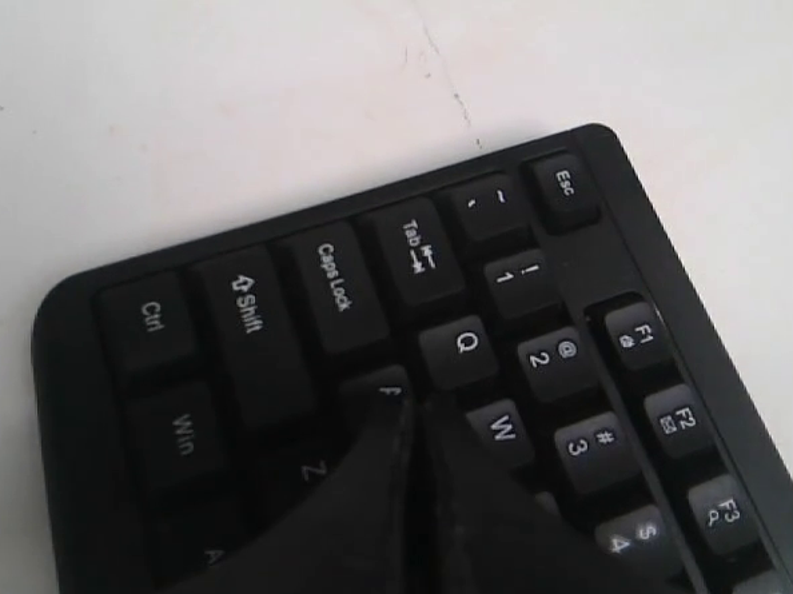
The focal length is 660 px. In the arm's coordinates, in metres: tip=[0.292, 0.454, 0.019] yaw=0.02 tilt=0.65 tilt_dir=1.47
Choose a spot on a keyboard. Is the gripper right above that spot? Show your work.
Keyboard: pixel (511, 280)
Where the gripper would land: (398, 479)
Offset right in the picture: about 0.022 m
Offset up in the picture: about 0.042 m
Picture right, in the arm's axes = (cos(yaw), sin(yaw)) = (cos(0.02), sin(0.02)) = (1.000, 0.020)
Picture up, in the arm's axes = (-sin(yaw), cos(yaw)) = (-0.020, 1.000)
Move = offset right * picture right + offset up * picture up = 0.022 * (1.000, 0.020) + 0.042 * (-0.020, 1.000) = (0.021, 0.042) m
Goal = tip + move = (0.292, 0.454) + (0.021, 0.042) = (0.313, 0.496) m
Distance to move = sqrt(0.021^2 + 0.042^2) = 0.047 m
Lined up (within 0.02 m)? 0.047 >= 0.02, so no
